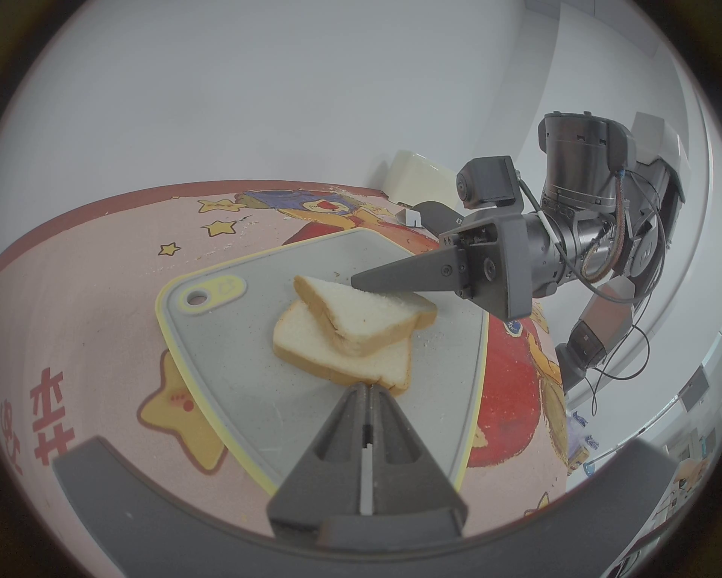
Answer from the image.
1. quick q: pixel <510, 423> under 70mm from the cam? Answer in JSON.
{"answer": false}
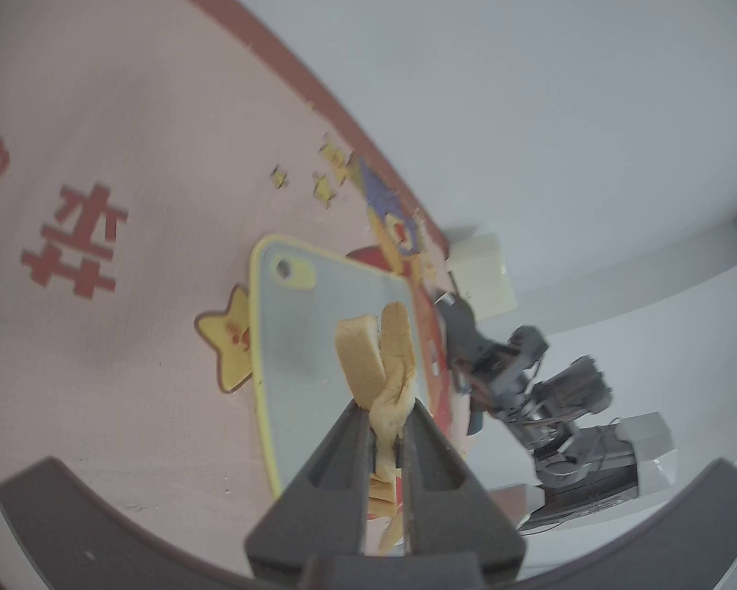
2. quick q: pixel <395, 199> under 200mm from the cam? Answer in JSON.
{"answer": false}
